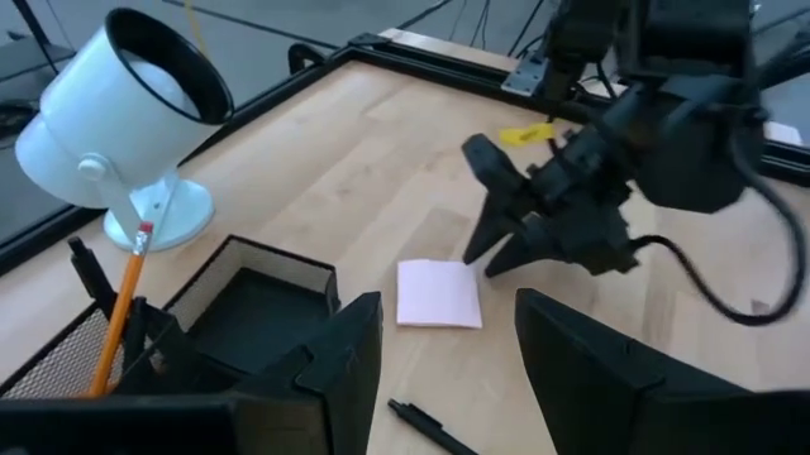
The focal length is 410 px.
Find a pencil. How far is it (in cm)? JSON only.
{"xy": [144, 229], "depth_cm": 23.3}
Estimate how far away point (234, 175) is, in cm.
49.8
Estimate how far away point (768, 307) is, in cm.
39.5
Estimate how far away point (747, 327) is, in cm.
37.7
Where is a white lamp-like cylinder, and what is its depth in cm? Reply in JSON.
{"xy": [136, 101], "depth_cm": 29.5}
